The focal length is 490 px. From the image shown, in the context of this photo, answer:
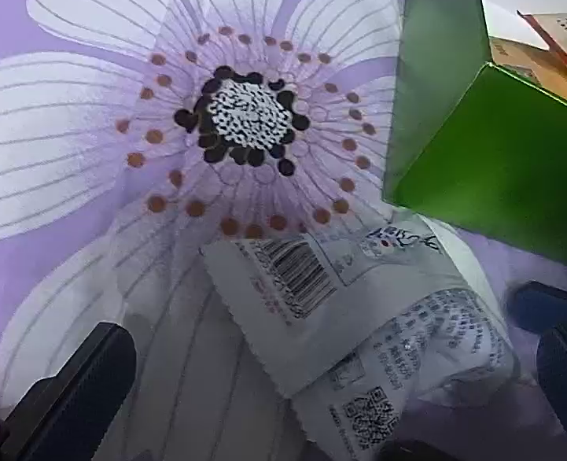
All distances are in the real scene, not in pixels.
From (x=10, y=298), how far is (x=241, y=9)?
6.08 inches

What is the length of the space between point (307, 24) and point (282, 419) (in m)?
0.17

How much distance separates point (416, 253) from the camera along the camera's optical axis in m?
0.12

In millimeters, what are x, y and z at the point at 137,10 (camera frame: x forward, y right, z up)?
(184, -64, 91)

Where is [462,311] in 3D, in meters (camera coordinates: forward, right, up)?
(0.109, 0.042, -0.020)

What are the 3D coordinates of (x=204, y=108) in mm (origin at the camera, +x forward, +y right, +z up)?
(169, -29, 44)

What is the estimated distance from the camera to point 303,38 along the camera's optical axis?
0.679 feet

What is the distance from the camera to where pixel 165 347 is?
12.8 centimetres

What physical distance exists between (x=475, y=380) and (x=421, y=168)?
7.4cm

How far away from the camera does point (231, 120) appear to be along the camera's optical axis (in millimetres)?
170

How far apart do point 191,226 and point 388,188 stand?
0.07 m

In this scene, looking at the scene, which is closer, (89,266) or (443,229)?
(89,266)

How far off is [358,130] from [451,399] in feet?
0.36

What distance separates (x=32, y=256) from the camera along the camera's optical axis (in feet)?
0.42

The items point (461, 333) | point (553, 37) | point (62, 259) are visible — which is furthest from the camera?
point (553, 37)

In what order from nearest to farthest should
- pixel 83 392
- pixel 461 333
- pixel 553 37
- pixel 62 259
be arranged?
pixel 83 392
pixel 461 333
pixel 62 259
pixel 553 37

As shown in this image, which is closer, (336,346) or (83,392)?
(83,392)

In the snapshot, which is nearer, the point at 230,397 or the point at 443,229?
the point at 230,397

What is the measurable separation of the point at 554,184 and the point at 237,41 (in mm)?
136

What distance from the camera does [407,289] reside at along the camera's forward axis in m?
0.11

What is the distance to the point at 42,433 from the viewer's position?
2.94 inches

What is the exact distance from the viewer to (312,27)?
0.21 metres

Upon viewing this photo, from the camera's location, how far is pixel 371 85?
0.20m
